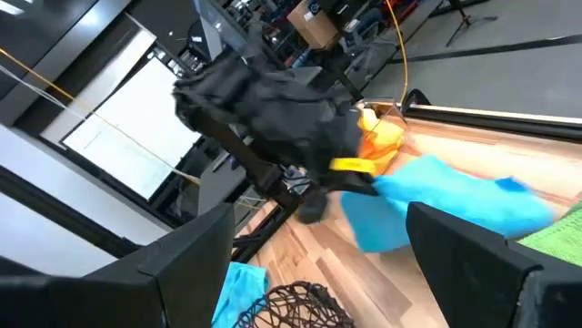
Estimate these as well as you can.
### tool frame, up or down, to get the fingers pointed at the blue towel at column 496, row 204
down

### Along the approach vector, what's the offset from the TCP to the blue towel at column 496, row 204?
about 257 mm

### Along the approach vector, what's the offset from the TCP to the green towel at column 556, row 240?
about 81 mm

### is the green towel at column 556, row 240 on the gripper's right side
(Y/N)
Y

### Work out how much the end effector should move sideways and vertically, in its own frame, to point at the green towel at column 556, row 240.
174 mm to the right, 68 mm down

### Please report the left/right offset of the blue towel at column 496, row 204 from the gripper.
257 mm to the right

